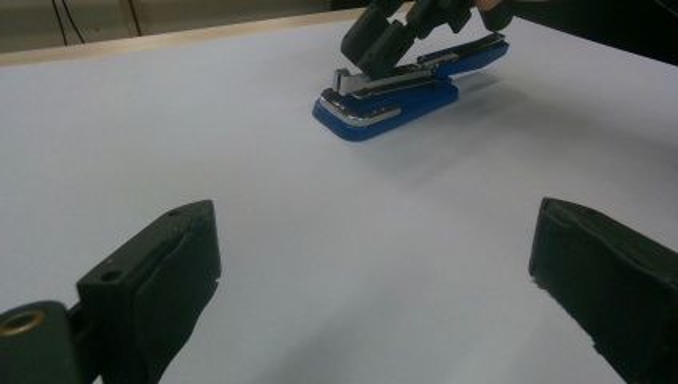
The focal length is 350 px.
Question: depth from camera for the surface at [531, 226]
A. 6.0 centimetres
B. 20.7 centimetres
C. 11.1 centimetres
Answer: B. 20.7 centimetres

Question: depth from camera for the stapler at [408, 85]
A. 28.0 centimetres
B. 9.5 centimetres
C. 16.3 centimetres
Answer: A. 28.0 centimetres

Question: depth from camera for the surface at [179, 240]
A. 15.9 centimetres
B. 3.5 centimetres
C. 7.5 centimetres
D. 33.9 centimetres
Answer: C. 7.5 centimetres

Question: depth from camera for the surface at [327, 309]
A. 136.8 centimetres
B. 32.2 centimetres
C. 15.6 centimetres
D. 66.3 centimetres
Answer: C. 15.6 centimetres

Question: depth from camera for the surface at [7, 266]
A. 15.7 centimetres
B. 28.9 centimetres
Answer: A. 15.7 centimetres

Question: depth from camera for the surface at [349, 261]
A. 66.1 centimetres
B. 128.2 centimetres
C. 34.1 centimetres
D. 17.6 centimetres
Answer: D. 17.6 centimetres

